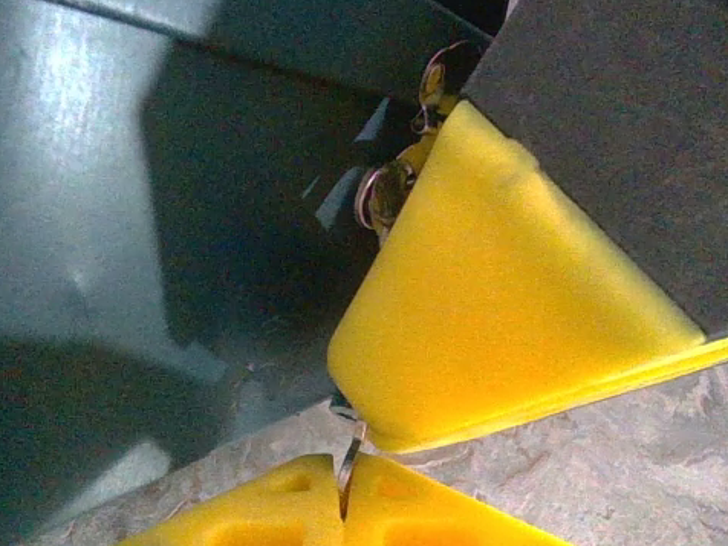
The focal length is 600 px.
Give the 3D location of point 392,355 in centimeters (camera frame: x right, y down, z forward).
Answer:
(0.3, 1.0, 7.5)

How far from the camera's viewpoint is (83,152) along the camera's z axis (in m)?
0.058

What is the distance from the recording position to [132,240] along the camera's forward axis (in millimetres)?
68

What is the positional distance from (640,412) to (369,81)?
0.358 m

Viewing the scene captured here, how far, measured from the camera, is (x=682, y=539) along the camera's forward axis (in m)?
0.317

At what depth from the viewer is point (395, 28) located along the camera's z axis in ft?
0.248

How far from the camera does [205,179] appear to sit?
2.79 inches

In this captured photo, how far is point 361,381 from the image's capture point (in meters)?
0.077

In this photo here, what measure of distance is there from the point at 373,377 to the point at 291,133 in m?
0.033

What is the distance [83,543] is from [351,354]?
0.343 ft

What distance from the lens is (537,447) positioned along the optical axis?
0.284 m

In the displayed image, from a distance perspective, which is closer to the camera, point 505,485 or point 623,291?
point 623,291

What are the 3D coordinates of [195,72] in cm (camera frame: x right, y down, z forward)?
(-1.8, -2.1, 6.2)

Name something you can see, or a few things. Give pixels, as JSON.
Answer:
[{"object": "key", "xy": [349, 453]}]

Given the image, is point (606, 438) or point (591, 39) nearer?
point (591, 39)

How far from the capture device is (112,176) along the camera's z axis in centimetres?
6.2

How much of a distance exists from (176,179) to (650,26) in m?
0.050

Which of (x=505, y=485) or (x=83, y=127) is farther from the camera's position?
(x=505, y=485)
